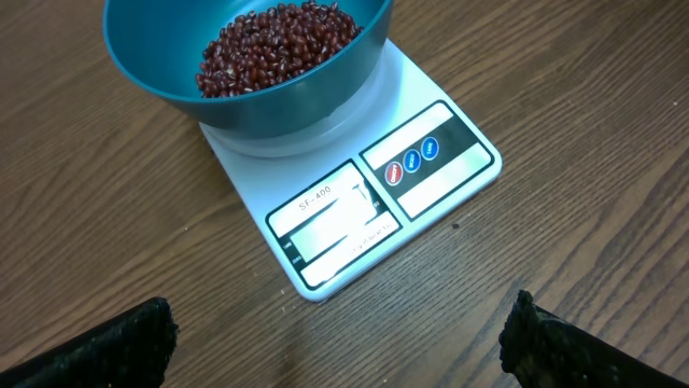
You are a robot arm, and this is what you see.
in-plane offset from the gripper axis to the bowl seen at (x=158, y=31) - 12 cm left / 7 cm up.
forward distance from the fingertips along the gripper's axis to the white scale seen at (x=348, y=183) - 13 cm.
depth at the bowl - 23 cm.
